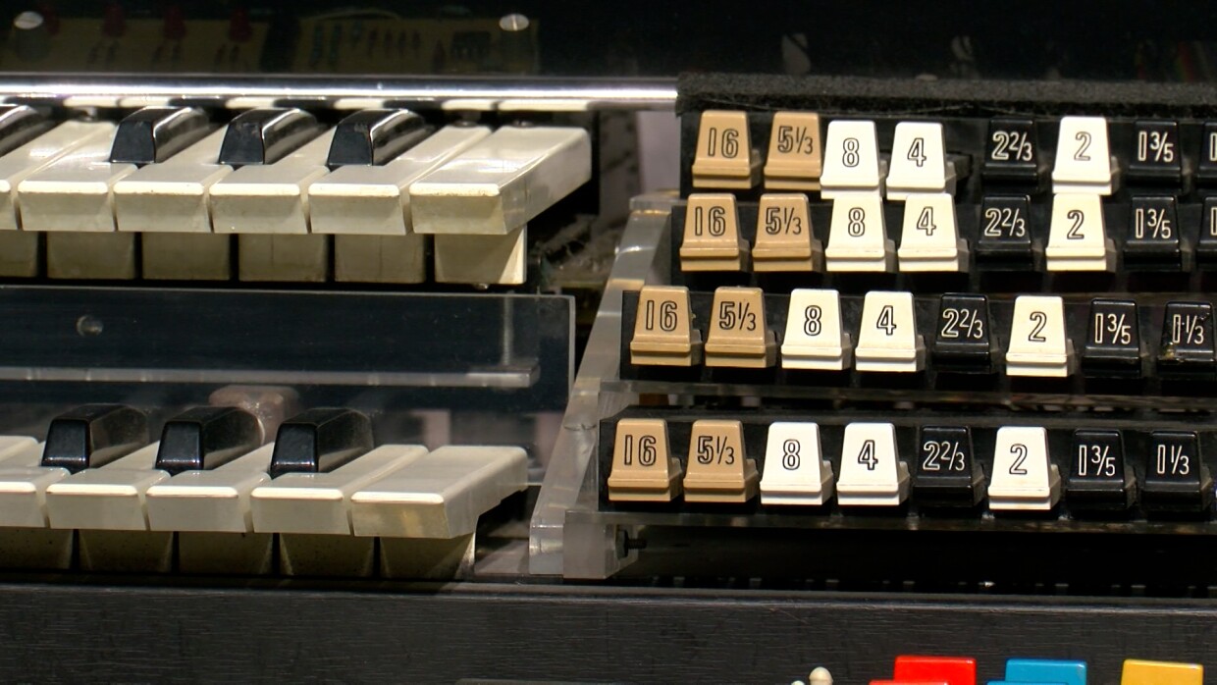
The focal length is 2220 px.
Measure the straight-line distance from the black piano key located at (94, 436) to the white tab switch located at (1023, 471).
Answer:
22 cm
I'd like the distance from the camera to the spot at (529, 32).
Answer:
62 cm
Compute the depth of the black piano key located at (94, 436) in camera coordinates.
Answer:
54 cm
